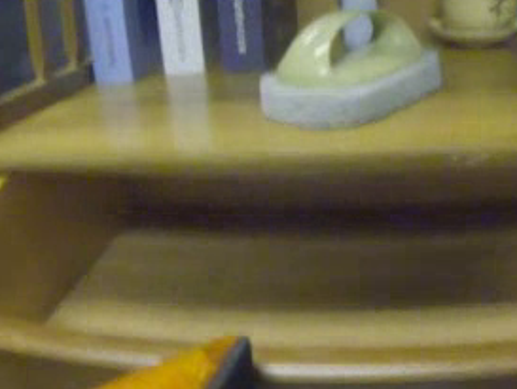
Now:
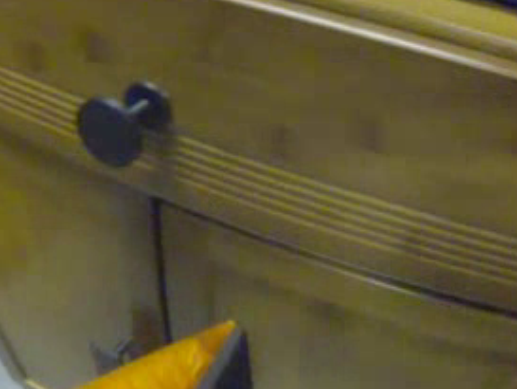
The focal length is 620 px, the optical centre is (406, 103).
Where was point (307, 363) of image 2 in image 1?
out of view
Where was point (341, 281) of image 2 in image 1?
out of view
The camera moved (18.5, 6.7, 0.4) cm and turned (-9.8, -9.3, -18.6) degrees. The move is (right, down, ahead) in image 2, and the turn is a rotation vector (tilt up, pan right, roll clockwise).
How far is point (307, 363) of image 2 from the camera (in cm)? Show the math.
Match in image 1: out of view, so can't triangulate
Depth ≈ 38.8 cm
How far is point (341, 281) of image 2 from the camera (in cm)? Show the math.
Match in image 1: out of view, so can't triangulate
Depth ≈ 33.2 cm
